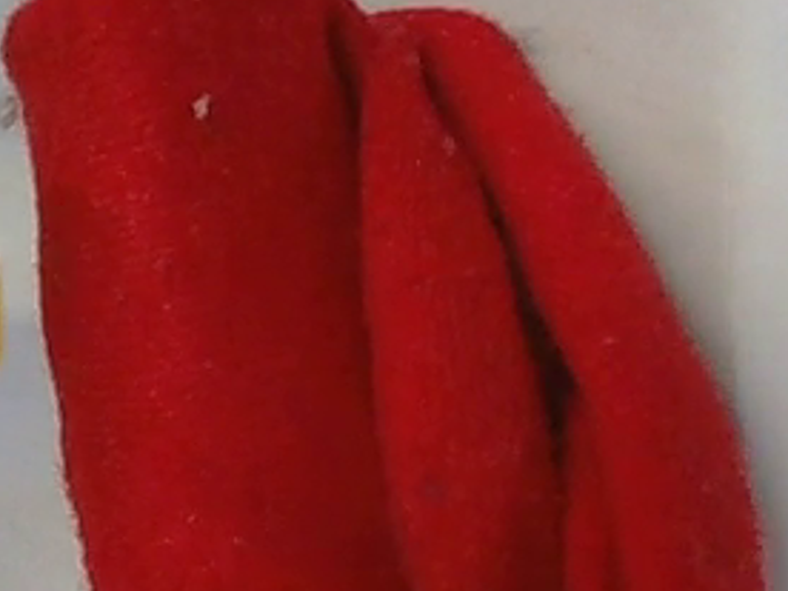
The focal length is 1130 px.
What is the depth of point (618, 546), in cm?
7.5
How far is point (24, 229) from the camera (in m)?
0.151
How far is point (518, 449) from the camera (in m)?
0.077
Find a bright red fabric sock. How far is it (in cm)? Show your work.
Location: (403, 458)
Edges: (91, 584), (664, 293)
Apparent span = sqrt((664 - 91)^2 + (584 - 293)^2) = 643 px
Real span: about 4.5 cm
Distance from the camera = focal length * real span / apparent span = 1130 * 4.5 / 643 = 7.9 cm
